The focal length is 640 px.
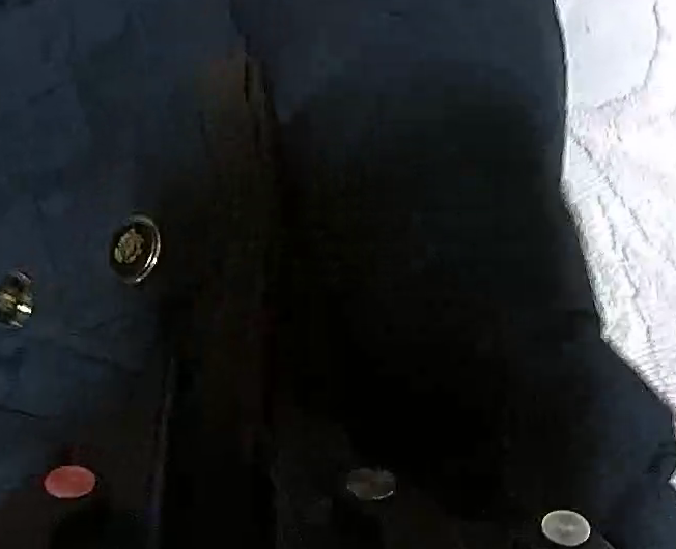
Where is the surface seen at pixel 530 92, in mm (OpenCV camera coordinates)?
(40, -35, 123)

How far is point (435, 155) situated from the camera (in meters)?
0.117

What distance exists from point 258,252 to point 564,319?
5.7 centimetres

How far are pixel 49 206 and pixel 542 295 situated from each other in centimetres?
15.7

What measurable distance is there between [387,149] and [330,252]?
0.022m

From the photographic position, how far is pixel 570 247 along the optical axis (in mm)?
107

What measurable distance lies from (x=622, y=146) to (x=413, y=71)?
57mm

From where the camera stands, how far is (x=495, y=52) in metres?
0.124

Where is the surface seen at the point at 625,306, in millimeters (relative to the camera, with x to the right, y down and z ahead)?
(63, 8, 130)

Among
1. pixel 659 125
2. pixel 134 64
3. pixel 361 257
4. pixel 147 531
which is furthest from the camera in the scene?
pixel 134 64

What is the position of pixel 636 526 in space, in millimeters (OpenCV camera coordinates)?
(51, 42, 92)

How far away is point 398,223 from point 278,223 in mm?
24

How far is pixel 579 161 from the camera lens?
0.144m

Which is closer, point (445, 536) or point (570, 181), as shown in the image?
point (445, 536)

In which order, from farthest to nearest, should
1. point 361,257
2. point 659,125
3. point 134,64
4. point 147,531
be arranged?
1. point 134,64
2. point 659,125
3. point 361,257
4. point 147,531

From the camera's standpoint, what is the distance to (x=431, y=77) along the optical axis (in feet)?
0.398

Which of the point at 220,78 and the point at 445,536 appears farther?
the point at 220,78

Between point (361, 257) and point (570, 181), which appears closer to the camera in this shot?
point (361, 257)

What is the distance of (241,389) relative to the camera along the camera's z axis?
10.8 centimetres

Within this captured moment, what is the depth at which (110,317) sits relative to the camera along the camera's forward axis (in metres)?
0.157

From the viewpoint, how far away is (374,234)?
116mm

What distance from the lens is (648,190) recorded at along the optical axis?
13.5cm

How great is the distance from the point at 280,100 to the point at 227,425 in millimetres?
70
